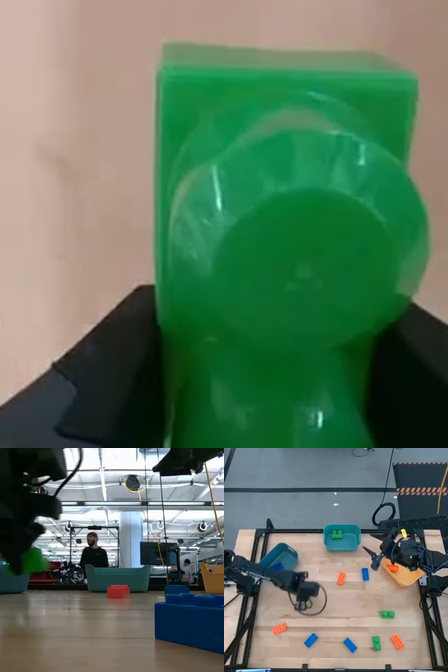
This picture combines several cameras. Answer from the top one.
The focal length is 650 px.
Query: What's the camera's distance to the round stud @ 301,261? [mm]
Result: 73 millimetres
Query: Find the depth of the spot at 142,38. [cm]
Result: 15.8 centimetres
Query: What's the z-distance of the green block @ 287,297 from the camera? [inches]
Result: 2.9 inches
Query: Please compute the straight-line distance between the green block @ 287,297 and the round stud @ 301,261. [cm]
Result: 0.5 centimetres
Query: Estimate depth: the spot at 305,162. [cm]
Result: 7.1 centimetres
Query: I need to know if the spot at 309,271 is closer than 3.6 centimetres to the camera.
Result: No
